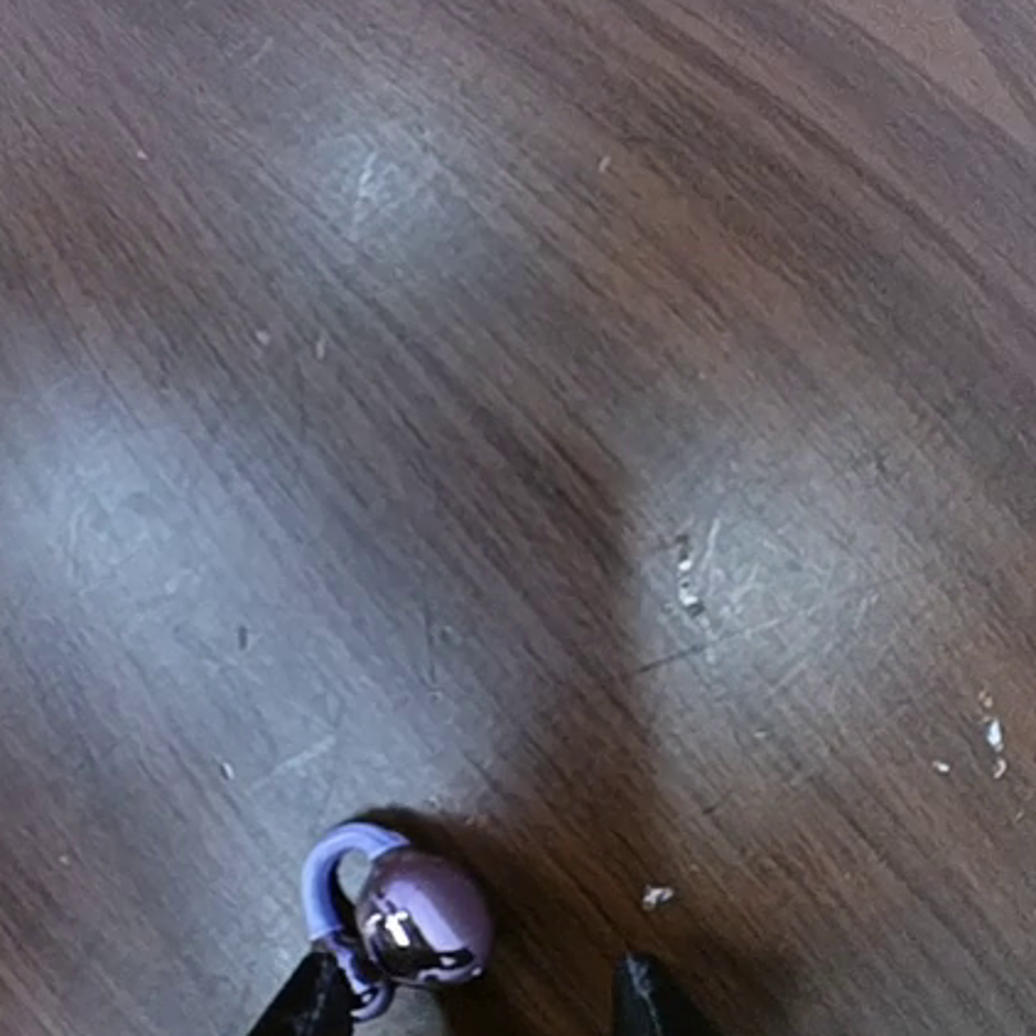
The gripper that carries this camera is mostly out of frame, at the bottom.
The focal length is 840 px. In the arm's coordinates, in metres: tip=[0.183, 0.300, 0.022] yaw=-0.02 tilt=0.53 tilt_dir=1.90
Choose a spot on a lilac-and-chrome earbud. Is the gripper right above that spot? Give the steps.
Lilac-and-chrome earbud: pixel (418, 924)
Going straight down, the gripper lands at: (490, 976)
Error right in the picture: about -0.007 m
Error up in the picture: about 0.009 m
Picture right, in the arm's axes = (cos(yaw), sin(yaw)) = (cos(-0.02), sin(-0.02)) = (1.000, -0.020)
Picture up, in the arm's axes = (-sin(yaw), cos(yaw)) = (0.020, 1.000)
Move = error right * picture right + error up * picture up = -0.007 * (1.000, -0.020) + 0.009 * (0.020, 1.000) = (-0.007, 0.009) m
Target = tip + move = (0.183, 0.300) + (-0.007, 0.009) = (0.176, 0.309) m
Length of the move = sqrt((-0.007)^2 + 0.009^2) = 0.011 m
Lined up (within 0.02 m)? 0.011 < 0.02, so yes
